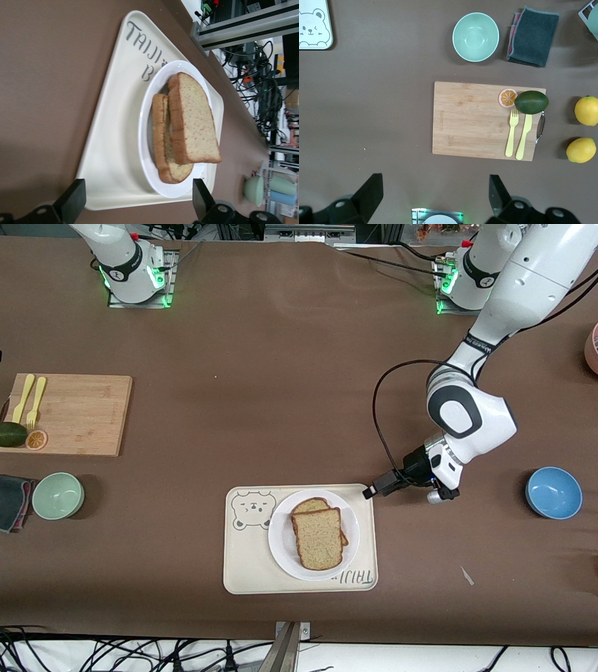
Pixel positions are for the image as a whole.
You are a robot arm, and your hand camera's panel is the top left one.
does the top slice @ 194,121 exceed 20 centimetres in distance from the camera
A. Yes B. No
A
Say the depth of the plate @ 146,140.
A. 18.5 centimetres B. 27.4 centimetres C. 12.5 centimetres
B
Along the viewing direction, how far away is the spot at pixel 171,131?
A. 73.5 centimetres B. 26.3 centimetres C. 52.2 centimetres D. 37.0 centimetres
B
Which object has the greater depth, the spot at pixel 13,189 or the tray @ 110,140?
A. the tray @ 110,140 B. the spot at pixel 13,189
A
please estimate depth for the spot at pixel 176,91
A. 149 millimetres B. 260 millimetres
B
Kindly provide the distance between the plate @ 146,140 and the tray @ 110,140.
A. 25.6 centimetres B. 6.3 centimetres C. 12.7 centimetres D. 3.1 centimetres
B
